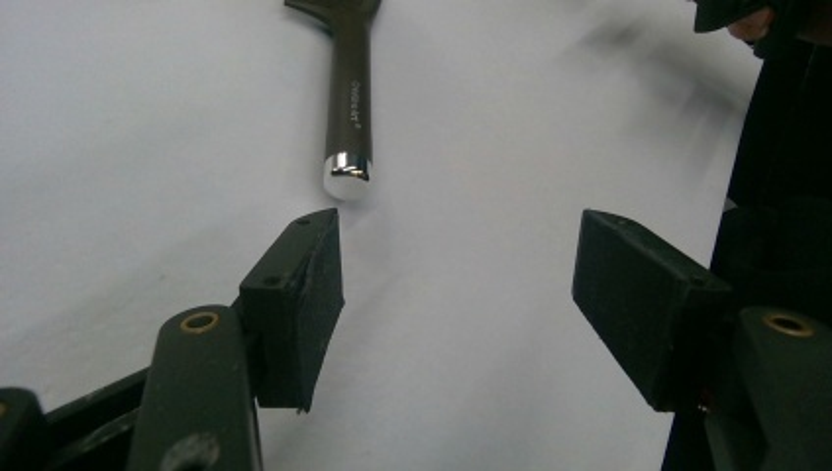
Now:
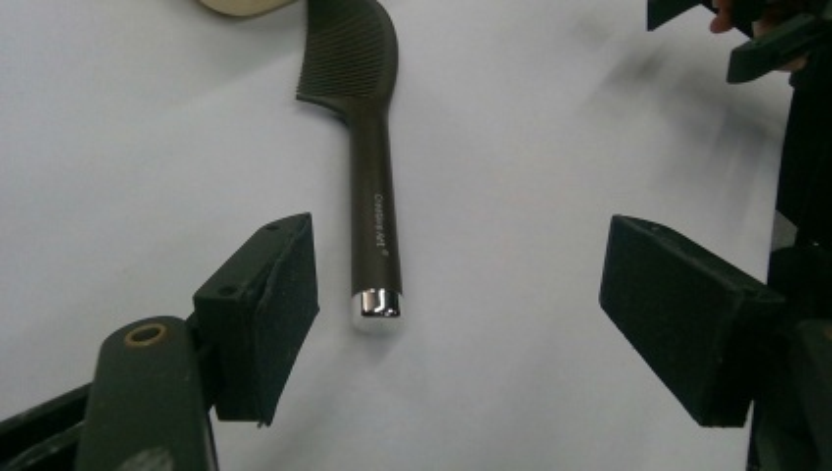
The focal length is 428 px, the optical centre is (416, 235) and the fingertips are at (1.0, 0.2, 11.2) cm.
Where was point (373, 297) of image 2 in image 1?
[344, 158]
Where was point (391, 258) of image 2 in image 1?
[363, 132]
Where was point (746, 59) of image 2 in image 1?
[711, 8]
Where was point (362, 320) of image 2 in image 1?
[331, 181]
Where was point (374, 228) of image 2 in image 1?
[349, 108]
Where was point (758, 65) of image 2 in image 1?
[722, 14]
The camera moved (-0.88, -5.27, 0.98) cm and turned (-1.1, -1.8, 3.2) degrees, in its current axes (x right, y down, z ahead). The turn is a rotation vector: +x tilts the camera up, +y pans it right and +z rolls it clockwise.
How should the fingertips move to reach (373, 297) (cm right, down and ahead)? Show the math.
Match in image 1: (344, 158)
Lens distortion: small
Corrected for the turn = (344, 158) rotated by (1.1, 1.8, -3.2) degrees = (353, 154)
Parallax in y = 154 - 297 = -143 px
Pixels from centre = 154 - 235 = -81 px
Depth = (focal length × move down - pixels from centre × move ahead) / parallax = (428 × (-5.27) - (-81) × 0.98) / (-143) = (-2255.56 - (-79.38)) / (-143) = -2176.18 / (-143) = 15.2 cm
Right of the camera = (x - centre x) × depth / focal length = (373 - 416) × 15.2 / 428 = -1.5 cm
Down from the camera = (y - centre y) × depth / focal length = (297 - 235) × 15.2 / 428 = 2.2 cm
From the fingertips = (right, down, depth) - fingertips = (-1.5, 2.2, 15.2) - (1.0, 0.2, 11.2) = (-2.5, 2.0, 4.0) cm
Would closing now pinch that exact spot? no
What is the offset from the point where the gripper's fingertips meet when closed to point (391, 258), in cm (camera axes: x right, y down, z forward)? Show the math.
Match in image 1: (363, 132)
Lens distortion: small
Corrected for the turn = (363, 132) rotated by (1.1, 1.8, -3.2) degrees = (370, 126)
Parallax in y = 126 - 258 = -132 px
Pixels from centre = 126 - 235 = -109 px
Depth = (focal length × move down - pixels from centre × move ahead) / parallax = (428 × (-5.27) - (-109) × 0.98) / (-132) = (-2255.56 - (-106.82)) / (-132) = -2148.74 / (-132) = 16.3 cm
Right of the camera = (x - centre x) × depth / focal length = (391 - 416) × 16.3 / 428 = -1.0 cm
Down from the camera = (y - centre y) × depth / focal length = (258 - 235) × 16.3 / 428 = 0.9 cm
From the fingertips = (right, down, depth) - fingertips = (-1.0, 0.9, 16.3) - (1.0, 0.2, 11.2) = (-2.0, 0.7, 5.1) cm
Would closing now pinch that exact spot? no
